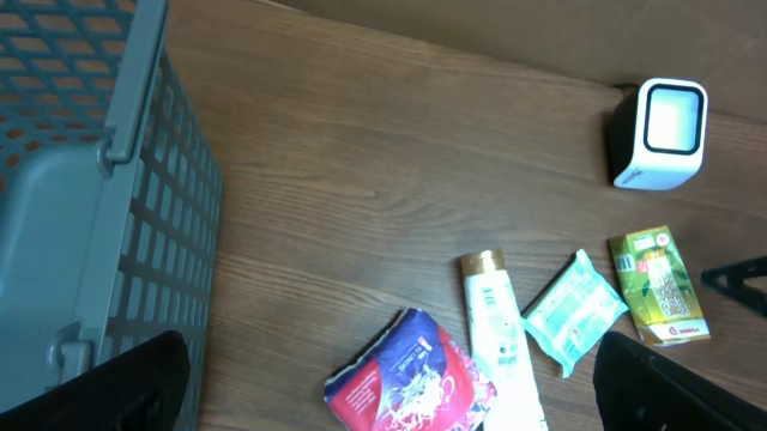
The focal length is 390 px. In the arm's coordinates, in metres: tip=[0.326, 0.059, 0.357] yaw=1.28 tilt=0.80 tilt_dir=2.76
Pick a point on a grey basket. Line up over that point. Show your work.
Grey basket: pixel (110, 172)
Where the gripper would land: (354, 352)
Offset right in the image ≈ -0.134 m
Offset up in the image ≈ 0.087 m
Image right, in the arm's axes = (cos(yaw), sin(yaw)) = (cos(1.28), sin(1.28)) = (0.287, 0.958)
Image up, in the arm's axes = (-sin(yaw), cos(yaw)) = (-0.958, 0.287)
Move = offset right * image right + offset up * image up = -0.134 * (0.287, 0.958) + 0.087 * (-0.958, 0.287) = (-0.122, -0.103) m
Target = tip + move = (0.326, 0.059) + (-0.122, -0.103) = (0.204, -0.044) m
Distance to move = sqrt((-0.122)^2 + (-0.103)^2) = 0.160 m
Lined up to begin with (within 0.02 m)? 0.160 >= 0.02, so no
